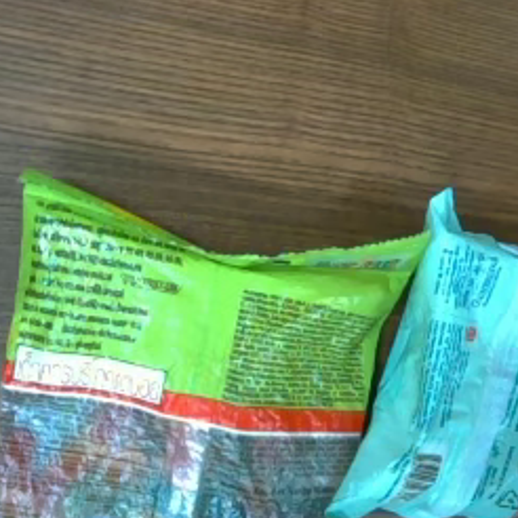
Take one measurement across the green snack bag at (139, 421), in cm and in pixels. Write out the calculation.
Physical size ~ 12.4 cm
Edges: (0, 402), (355, 452)
Size in pixels = sqrt((355 - 0)**2 + (452 - 402)**2) = 359 px
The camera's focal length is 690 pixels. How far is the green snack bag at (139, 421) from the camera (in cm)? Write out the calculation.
Distance from the camera = focal length * physical size / size in pixels = 690 * 12.4 / 359 = 23.8 cm
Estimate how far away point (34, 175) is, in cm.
23.0
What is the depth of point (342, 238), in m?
0.272
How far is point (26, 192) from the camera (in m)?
0.221
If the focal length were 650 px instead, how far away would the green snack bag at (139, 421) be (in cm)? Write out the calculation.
Distance from the camera = focal length * physical size / size in pixels = 650 * 12.4 / 359 = 22.5 cm
